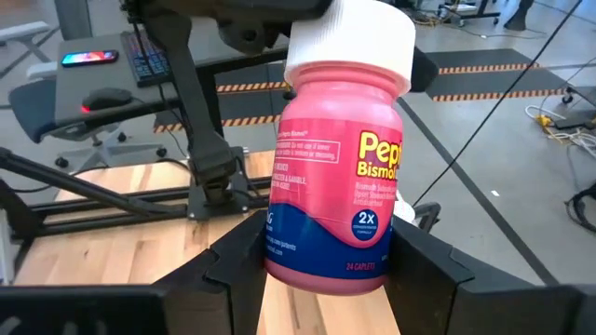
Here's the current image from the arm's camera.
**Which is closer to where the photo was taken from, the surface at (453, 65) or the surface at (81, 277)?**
The surface at (81, 277)

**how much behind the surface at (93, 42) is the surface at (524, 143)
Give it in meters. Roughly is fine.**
About 1.1 metres

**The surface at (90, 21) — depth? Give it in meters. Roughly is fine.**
About 1.3 metres

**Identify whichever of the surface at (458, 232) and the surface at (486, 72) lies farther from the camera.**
The surface at (486, 72)

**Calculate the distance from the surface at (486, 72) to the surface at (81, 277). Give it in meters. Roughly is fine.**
About 3.7 metres

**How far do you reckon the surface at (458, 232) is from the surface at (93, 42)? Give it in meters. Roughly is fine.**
About 1.9 metres

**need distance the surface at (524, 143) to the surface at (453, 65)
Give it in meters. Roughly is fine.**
About 1.3 metres

